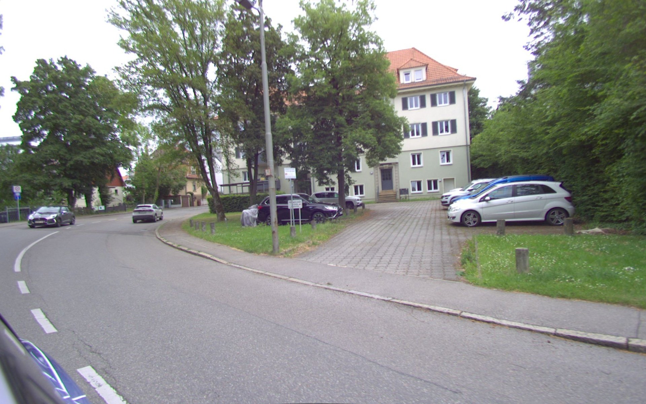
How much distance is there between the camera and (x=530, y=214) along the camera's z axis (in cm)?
1205

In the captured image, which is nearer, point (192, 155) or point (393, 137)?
point (393, 137)

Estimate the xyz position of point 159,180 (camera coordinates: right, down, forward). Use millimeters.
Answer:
(-25279, -3146, 53613)

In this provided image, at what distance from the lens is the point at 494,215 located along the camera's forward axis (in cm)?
1247

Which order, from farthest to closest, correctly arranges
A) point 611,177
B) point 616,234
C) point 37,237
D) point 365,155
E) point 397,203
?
point 397,203 > point 365,155 > point 37,237 > point 611,177 > point 616,234

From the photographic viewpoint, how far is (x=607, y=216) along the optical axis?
36.0ft

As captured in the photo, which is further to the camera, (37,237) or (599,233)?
(37,237)

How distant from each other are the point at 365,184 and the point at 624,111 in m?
28.7

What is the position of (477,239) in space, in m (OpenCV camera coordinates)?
(4.41, 1.03, 9.30)

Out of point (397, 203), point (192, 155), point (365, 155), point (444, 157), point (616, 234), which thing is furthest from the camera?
point (444, 157)

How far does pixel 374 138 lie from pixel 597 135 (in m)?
9.96

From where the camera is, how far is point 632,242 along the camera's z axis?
7129 mm

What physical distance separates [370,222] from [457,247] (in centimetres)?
795

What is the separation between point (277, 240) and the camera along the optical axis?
38.3ft

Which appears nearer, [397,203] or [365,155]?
[365,155]

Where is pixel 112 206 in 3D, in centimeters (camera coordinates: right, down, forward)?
(-3175, 86, 5186)

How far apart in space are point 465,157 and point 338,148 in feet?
62.5

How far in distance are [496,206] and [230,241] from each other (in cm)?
988

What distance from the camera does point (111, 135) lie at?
37.9 metres

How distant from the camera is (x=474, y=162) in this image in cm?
3182

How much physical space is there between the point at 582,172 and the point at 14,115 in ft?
155

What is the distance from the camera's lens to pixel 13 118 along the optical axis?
3447cm

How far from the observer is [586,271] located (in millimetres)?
5576
